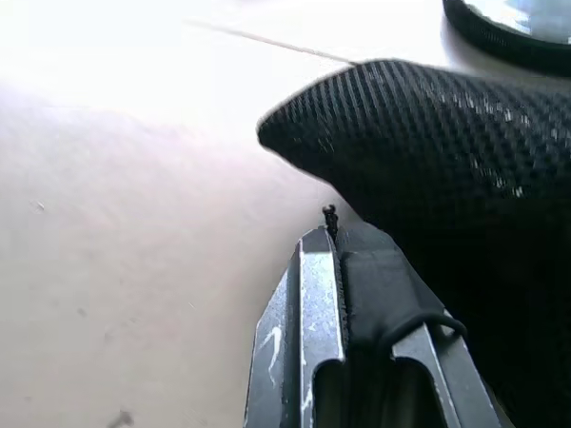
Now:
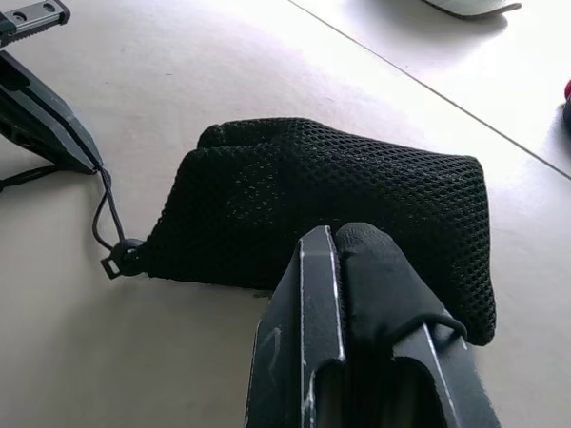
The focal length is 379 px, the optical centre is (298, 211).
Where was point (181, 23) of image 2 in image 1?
[20, 88]
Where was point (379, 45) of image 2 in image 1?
[236, 18]
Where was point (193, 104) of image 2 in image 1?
[45, 187]
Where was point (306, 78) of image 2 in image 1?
[163, 97]
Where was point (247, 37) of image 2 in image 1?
[93, 74]
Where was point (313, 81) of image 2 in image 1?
[170, 97]
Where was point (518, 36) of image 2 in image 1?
out of view
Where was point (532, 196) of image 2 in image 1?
hidden
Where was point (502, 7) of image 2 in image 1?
out of view
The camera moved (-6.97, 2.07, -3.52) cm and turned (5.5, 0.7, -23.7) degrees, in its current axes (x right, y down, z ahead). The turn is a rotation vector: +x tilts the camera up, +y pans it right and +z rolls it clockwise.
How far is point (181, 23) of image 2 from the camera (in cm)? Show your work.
Same point in image 1: (20, 88)
Lens distortion: small
Without the rotation = (20, 88) rotated by (-5.5, -0.7, 23.7) degrees = (88, 27)
Parallax in x = 88 - 181 = -93 px
Pixels from centre = 88 - 298 = -210 px
Depth = (focal length * move right - pixels from centre * move ahead) / parallax = (379 * (-6.97) - (-210) * (-3.52)) / (-93) = (-2641.63 - 739.2) / (-93) = -3380.83 / (-93) = 36.4 cm
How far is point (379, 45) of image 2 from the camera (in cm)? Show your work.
Same point in image 1: (236, 18)
Lens distortion: small
Without the rotation = (236, 18) rotated by (-5.5, -0.7, 23.7) degrees = (306, 52)
Parallax in x = 306 - 379 = -73 px
Pixels from centre = 306 - 298 = 8 px
Depth = (focal length * move right - pixels from centre * move ahead) / parallax = (379 * (-6.97) - 8 * (-3.52)) / (-73) = (-2641.63 - (-28.16)) / (-73) = -2613.47 / (-73) = 35.8 cm
